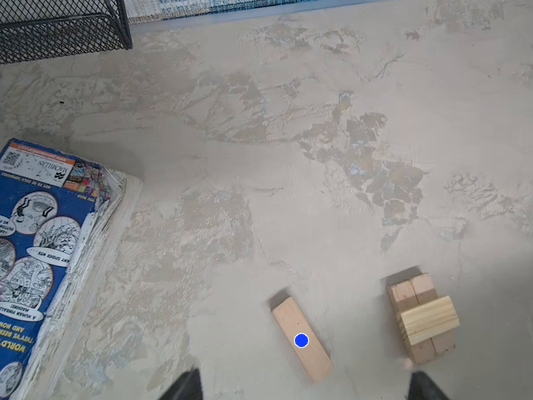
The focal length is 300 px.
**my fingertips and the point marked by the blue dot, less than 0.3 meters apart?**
Yes

